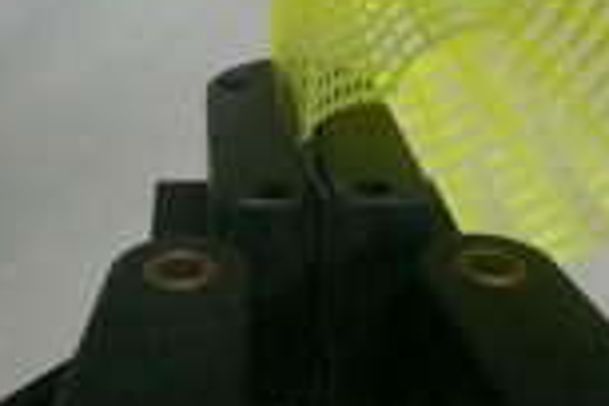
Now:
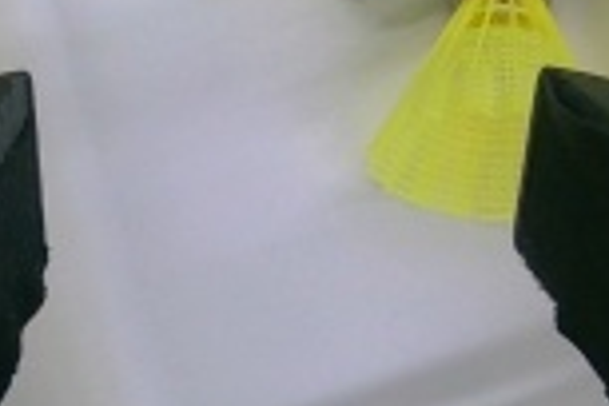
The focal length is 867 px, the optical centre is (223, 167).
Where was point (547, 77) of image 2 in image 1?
on the gripper
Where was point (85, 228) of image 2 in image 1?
out of view
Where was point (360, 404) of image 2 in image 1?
out of view
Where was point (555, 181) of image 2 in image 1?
on the gripper
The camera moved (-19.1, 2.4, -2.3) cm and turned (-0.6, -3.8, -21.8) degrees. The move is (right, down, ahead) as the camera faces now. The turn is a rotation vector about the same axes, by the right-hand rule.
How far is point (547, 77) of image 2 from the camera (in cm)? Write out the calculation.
In image 1: it moves with the camera, so can't triangulate
Depth by eye: about 10.5 cm
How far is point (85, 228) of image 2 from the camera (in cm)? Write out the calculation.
In image 1: out of view, so can't triangulate
Depth by eye: about 24.9 cm
